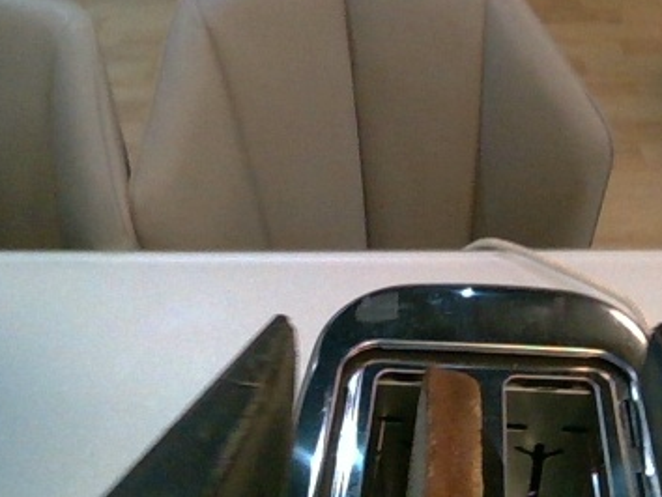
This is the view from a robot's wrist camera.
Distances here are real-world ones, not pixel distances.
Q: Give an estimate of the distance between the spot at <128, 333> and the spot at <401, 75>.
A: 38.7 cm.
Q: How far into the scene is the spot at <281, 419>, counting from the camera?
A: 9.4 cm.
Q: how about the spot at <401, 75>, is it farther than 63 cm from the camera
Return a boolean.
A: True
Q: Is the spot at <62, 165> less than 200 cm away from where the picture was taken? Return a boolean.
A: True
